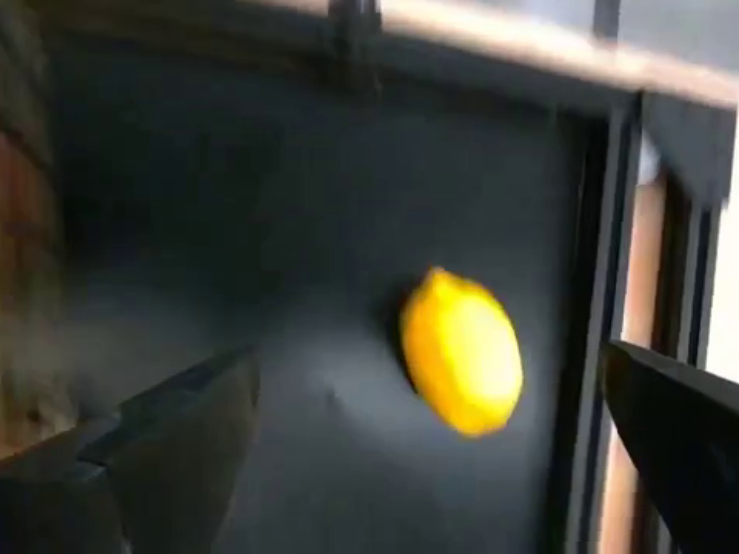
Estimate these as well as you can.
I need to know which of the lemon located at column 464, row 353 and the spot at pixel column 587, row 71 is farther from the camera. the spot at pixel column 587, row 71
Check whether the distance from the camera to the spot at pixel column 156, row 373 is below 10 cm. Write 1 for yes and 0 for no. 0
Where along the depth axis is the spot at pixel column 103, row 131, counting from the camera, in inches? 9.0 in
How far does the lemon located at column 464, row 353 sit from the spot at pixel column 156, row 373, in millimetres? 139 mm
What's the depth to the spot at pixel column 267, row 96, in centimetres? 24.2 cm
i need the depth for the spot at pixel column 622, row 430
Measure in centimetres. 9.6 cm
